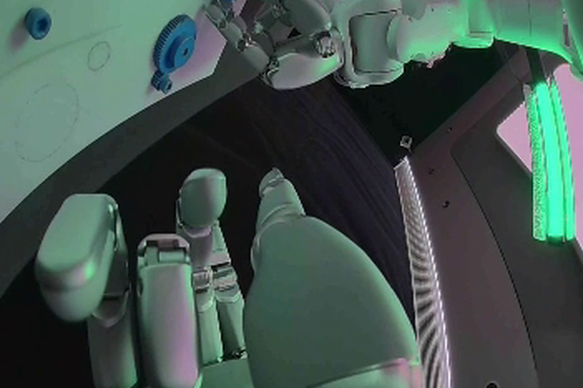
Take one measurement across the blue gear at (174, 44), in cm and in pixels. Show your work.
Real size ≈ 7.7 cm
Edges: (154, 86), (188, 18)
Apparent size = √((188 - 154)² + (86 - 18)²) = 76 px
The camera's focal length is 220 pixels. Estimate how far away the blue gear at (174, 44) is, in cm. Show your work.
Depth = focal length × real size / apparent size = 220 × 7.7 / 76 = 22.3 cm
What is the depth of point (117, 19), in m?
0.131
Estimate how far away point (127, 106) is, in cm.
22.3
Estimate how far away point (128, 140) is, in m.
0.288
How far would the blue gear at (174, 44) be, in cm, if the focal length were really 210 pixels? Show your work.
Depth = focal length × real size / apparent size = 210 × 7.7 / 76 = 21.3 cm
